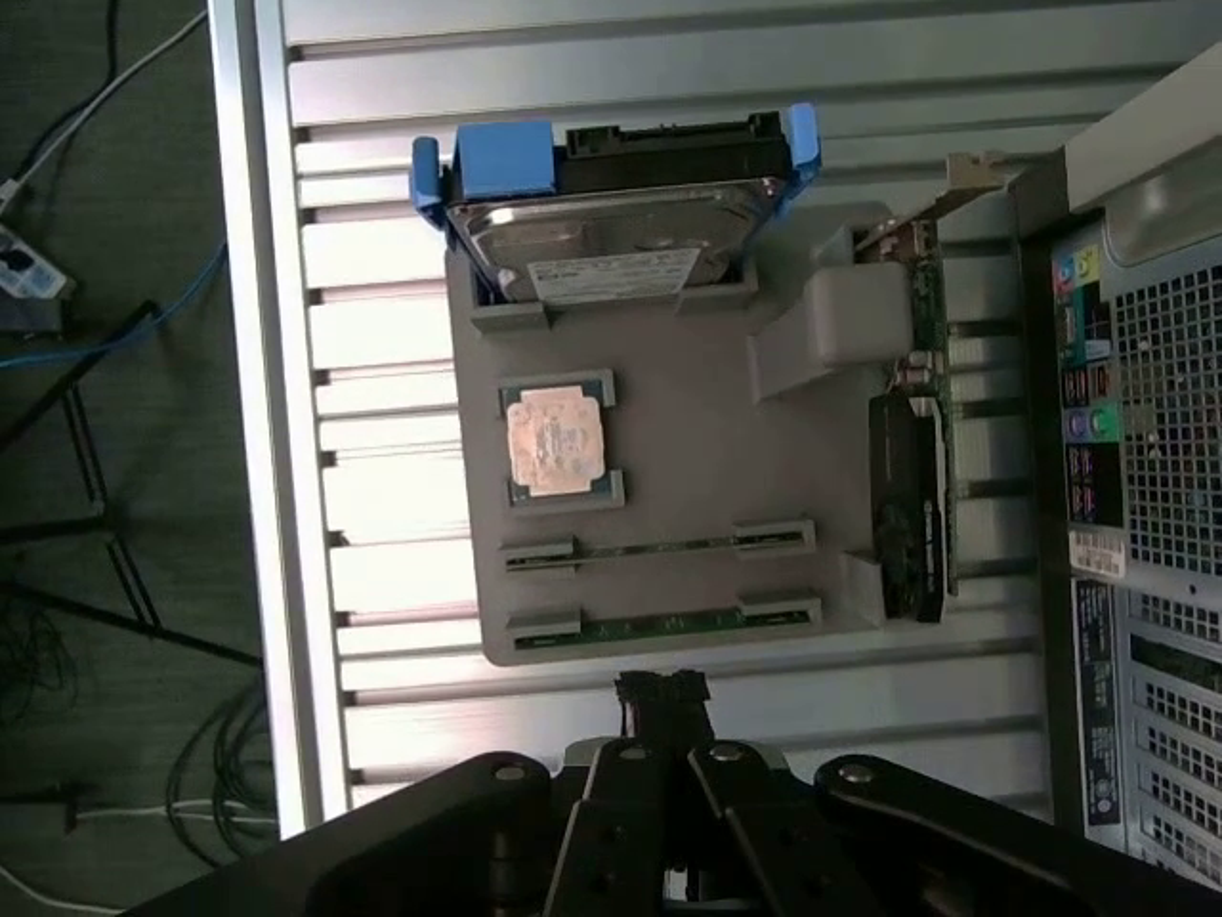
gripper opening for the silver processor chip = 0.043 m
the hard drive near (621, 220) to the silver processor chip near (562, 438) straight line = 0.136 m
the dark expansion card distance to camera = 0.294 m
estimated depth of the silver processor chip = 0.349 m
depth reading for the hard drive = 0.230 m
